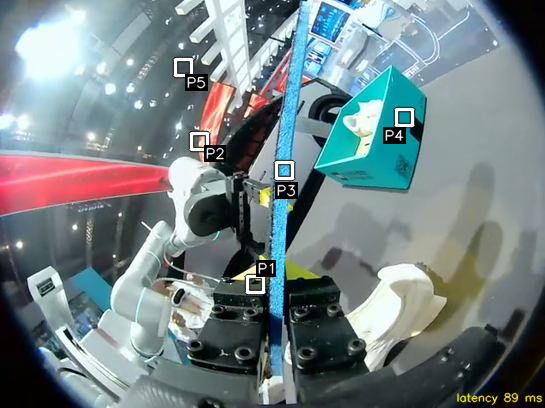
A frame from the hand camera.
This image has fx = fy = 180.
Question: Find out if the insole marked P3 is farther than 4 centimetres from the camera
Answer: Yep

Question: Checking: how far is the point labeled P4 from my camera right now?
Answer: 31 centimetres

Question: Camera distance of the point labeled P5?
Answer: 383 centimetres

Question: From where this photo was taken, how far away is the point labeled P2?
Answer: 545 centimetres

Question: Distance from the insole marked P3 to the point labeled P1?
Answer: 6 centimetres

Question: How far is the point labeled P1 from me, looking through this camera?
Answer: 8 centimetres

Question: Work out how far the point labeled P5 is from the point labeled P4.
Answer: 590 centimetres

